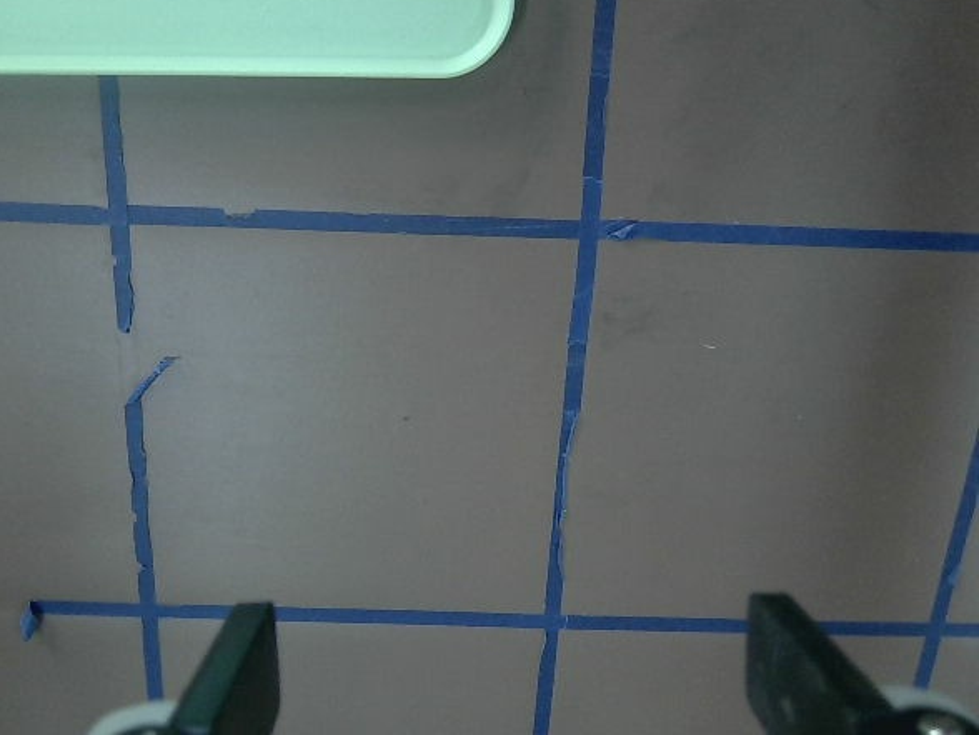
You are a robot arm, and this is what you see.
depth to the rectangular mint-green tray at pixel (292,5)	37 centimeters
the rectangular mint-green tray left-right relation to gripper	left
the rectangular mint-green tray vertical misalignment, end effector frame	up 19 centimeters
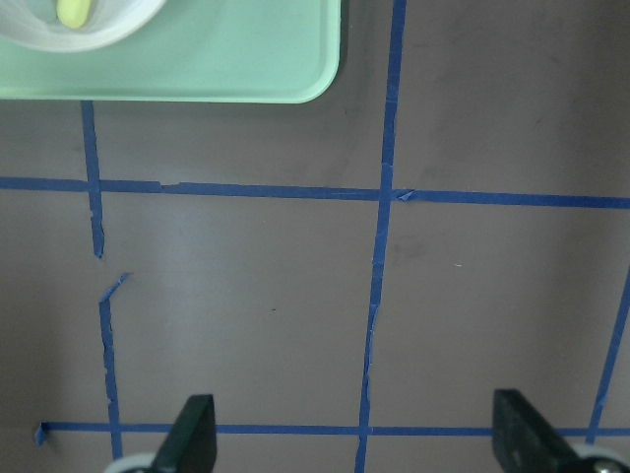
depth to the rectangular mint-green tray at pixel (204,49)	36 centimeters
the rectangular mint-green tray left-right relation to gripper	left
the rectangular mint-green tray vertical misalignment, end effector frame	up 18 centimeters
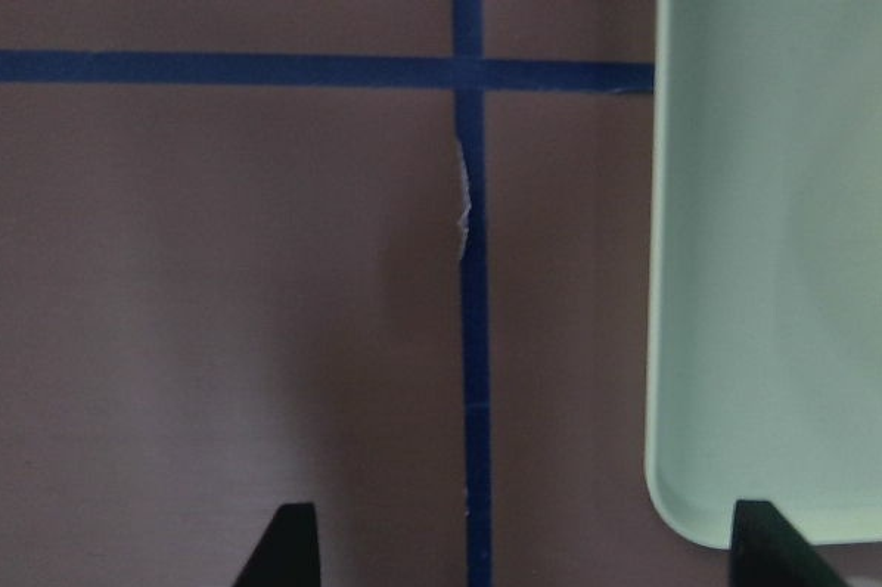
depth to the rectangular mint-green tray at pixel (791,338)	25 centimeters
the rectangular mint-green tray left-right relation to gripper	right
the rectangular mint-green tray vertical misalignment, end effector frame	up 2 centimeters
